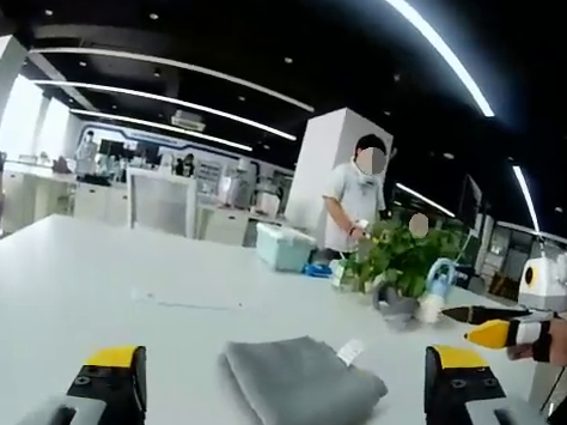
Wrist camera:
[INFO] line length the surface at (230, 79) to the surface at (252, 71): 47.9 cm
[INFO] the surface at (101, 271) to the surface at (312, 362) dist: 50.4 cm
[INFO] range to the surface at (260, 248): 104.3 cm
[INFO] sensor-to-surface at (230, 79) distance: 351.3 cm
[INFO] the surface at (312, 362) compared to the surface at (101, 271), nearer: the surface at (312, 362)
[INFO] camera-to-surface at (290, 211) distance: 416.1 cm
[INFO] shallower of the surface at (242, 256) and the surface at (252, 71): the surface at (242, 256)
